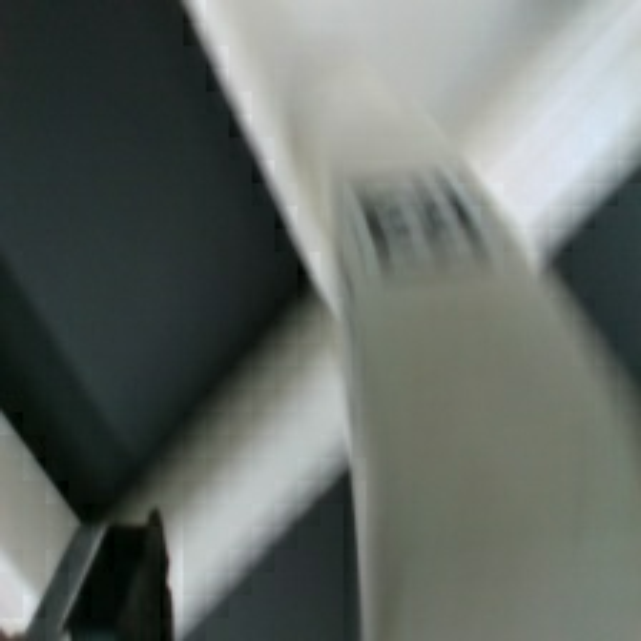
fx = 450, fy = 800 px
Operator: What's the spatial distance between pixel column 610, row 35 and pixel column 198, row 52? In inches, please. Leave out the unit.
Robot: 5.9
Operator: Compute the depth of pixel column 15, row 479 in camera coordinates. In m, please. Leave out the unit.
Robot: 0.192
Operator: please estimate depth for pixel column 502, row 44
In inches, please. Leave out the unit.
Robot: 6.5
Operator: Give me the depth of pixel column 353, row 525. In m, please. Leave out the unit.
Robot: 0.228
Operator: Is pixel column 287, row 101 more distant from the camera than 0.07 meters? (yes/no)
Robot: yes
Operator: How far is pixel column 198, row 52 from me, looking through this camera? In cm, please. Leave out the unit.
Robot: 16.0
